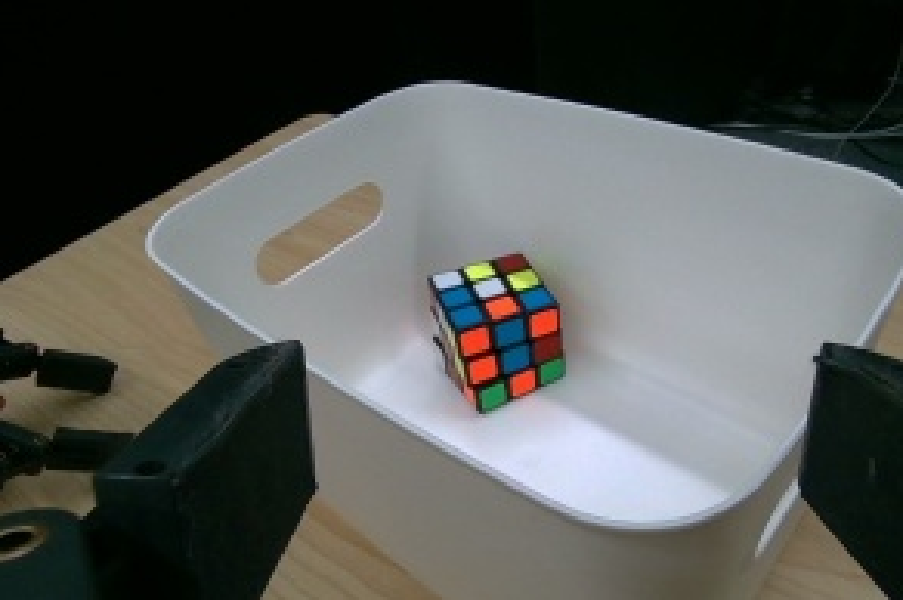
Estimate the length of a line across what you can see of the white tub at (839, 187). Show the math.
Physical span ≈ 21.9 cm
Edges: (392, 555), (593, 109)
Apparent span = √((593 − 392)² + (555 − 109)²) = 489 px
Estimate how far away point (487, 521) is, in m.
0.188
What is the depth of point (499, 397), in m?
0.370
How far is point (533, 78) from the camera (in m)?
1.377
